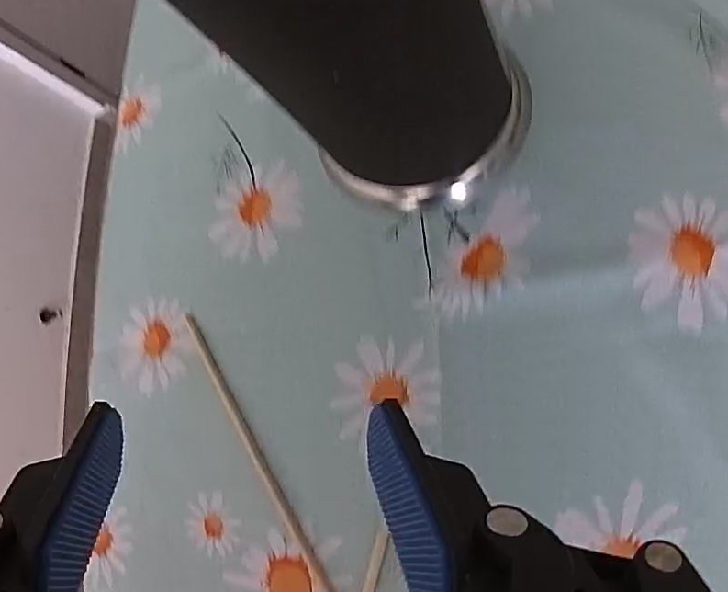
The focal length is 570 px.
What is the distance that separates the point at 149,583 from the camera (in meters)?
0.278

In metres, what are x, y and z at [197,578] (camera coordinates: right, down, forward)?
(-0.083, 0.154, 0.269)

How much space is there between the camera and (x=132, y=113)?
383 mm

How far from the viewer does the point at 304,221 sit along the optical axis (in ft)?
0.981

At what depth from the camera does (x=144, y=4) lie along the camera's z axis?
41.8cm

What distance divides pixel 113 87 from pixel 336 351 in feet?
5.590

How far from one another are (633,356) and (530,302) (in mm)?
53

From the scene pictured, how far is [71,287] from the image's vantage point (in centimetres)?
155.7

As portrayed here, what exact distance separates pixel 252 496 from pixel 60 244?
60.64 inches

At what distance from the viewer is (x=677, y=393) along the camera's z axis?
0.686ft

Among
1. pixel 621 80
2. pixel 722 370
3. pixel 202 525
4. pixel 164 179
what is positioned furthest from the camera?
pixel 164 179

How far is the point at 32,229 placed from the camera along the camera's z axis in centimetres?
142.6

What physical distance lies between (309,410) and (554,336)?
0.397ft

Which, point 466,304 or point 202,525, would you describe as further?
point 202,525

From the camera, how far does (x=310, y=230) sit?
296mm

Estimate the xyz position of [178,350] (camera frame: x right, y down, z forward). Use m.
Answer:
(-0.105, 0.032, 0.310)

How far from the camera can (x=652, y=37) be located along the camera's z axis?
0.244 m

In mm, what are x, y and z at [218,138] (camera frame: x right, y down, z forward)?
(-90, -100, 339)

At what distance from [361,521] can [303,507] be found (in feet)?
0.101

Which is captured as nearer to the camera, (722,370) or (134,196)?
(722,370)

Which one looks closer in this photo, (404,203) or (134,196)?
(404,203)

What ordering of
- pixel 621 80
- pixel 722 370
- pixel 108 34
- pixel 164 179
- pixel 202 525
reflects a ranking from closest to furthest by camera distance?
pixel 722 370
pixel 621 80
pixel 202 525
pixel 164 179
pixel 108 34

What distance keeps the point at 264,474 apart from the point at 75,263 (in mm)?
1571
